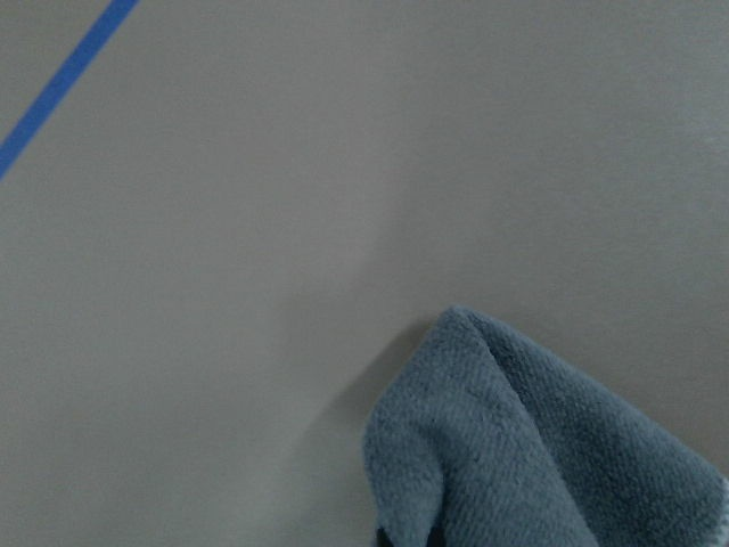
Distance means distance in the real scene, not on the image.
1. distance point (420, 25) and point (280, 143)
Looks like 2.7in.
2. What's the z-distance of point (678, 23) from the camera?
About 7.2in from the camera.
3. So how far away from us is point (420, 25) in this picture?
7.8in.
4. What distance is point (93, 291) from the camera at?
8.5in.
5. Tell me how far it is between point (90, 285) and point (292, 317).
Around 3.4in, point to point.
